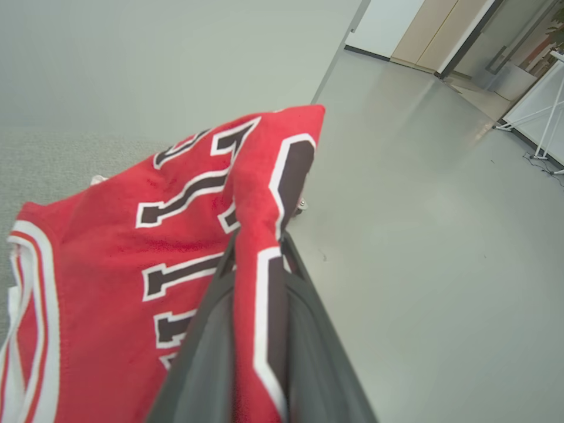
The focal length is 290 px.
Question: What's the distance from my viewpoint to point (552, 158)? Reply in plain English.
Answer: Seen from the camera, point (552, 158) lies at a depth of 109.6 inches.

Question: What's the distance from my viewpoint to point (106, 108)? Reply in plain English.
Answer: Seen from the camera, point (106, 108) lies at a depth of 22.6 inches.

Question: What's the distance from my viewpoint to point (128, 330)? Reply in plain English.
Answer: Seen from the camera, point (128, 330) lies at a depth of 4.5 inches.

